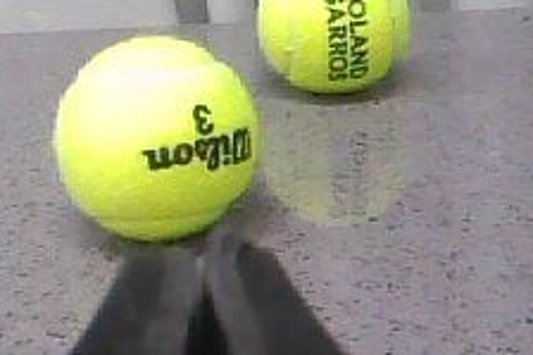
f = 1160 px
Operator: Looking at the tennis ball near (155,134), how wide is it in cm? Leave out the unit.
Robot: 6.5
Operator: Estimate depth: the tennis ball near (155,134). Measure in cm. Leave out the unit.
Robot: 36.6
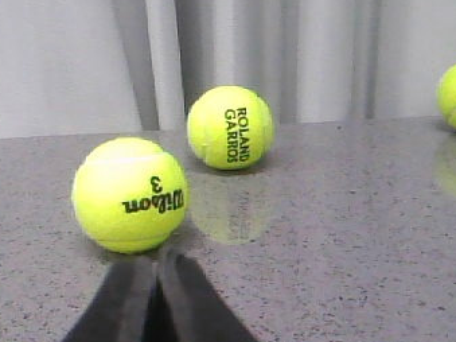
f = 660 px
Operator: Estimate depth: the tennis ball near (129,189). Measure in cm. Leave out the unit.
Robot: 36.6
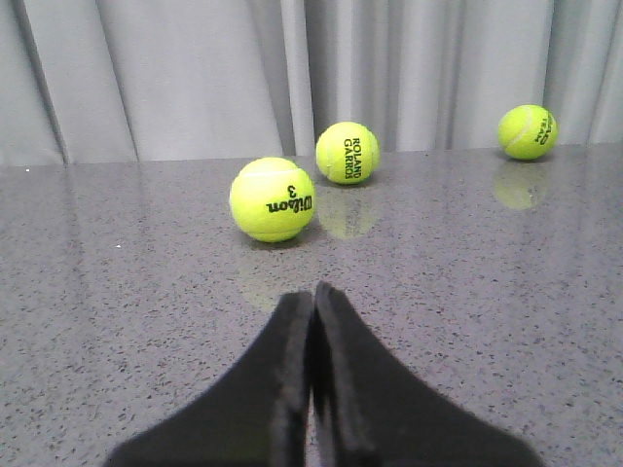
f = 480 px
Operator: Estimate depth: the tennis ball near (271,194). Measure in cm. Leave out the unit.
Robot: 35.6
